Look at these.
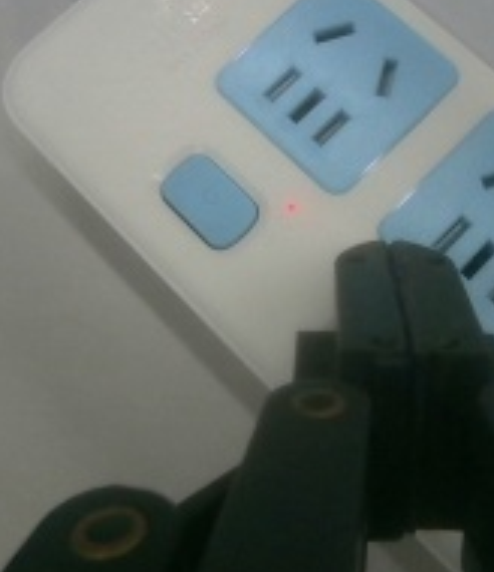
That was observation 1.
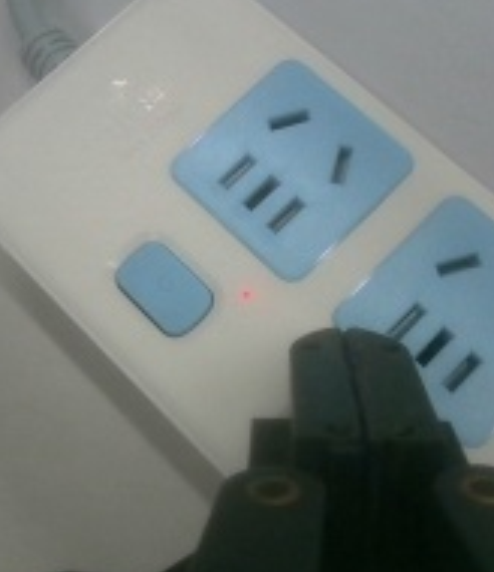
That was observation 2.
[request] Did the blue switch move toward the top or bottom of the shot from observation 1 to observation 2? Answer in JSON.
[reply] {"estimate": "bottom"}
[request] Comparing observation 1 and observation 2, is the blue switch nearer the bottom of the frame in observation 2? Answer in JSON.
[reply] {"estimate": "yes"}
